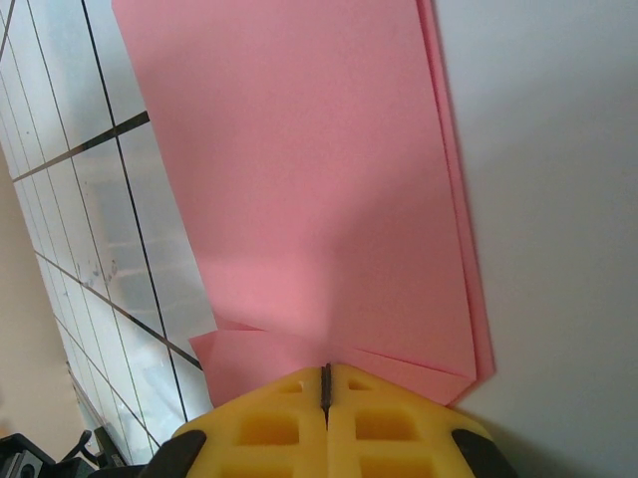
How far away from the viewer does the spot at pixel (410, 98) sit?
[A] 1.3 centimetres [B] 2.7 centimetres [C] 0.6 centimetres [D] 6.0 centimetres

[D] 6.0 centimetres

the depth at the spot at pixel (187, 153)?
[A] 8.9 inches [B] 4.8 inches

[B] 4.8 inches

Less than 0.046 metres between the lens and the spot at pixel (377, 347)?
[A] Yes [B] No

[B] No

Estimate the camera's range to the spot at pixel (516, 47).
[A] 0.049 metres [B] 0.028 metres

[A] 0.049 metres

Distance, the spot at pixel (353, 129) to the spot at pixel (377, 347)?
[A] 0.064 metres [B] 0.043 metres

[B] 0.043 metres

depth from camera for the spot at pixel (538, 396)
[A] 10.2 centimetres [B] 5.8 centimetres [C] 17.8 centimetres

[B] 5.8 centimetres

